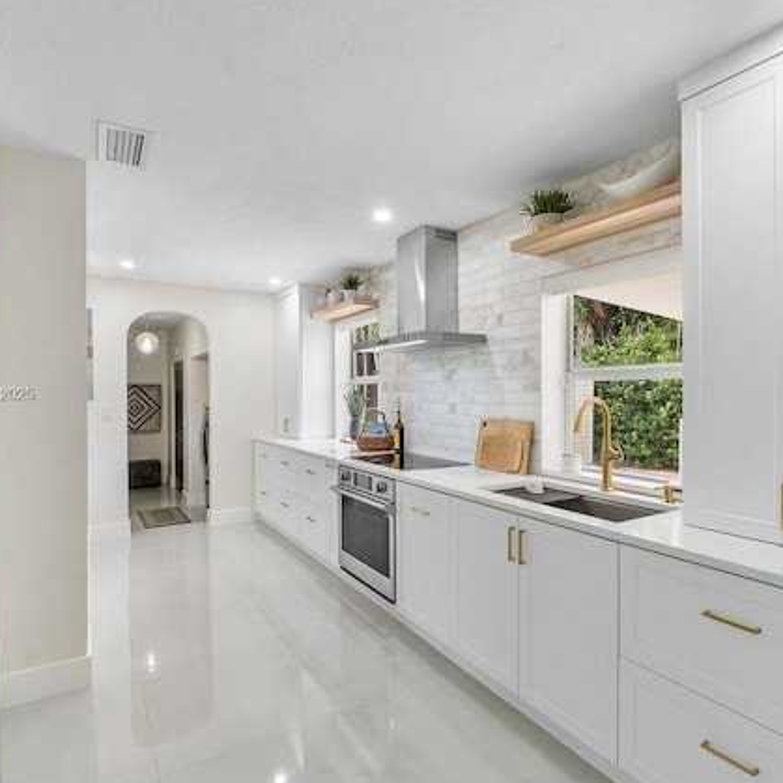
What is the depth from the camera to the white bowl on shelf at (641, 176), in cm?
215.8
